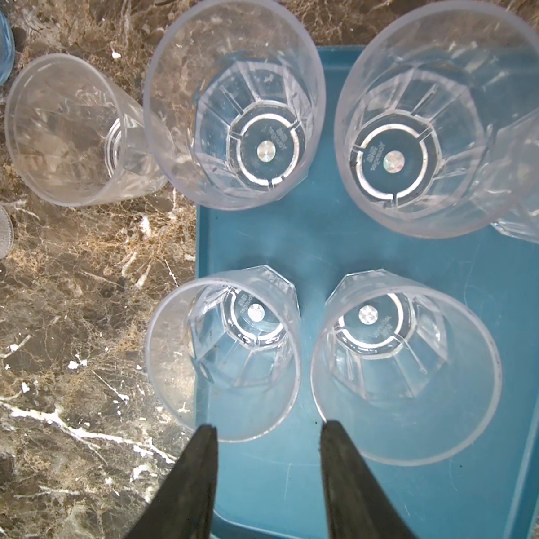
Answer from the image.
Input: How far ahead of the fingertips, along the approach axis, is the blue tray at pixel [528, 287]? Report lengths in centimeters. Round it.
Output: 12
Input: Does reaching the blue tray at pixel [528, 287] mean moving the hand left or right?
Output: right
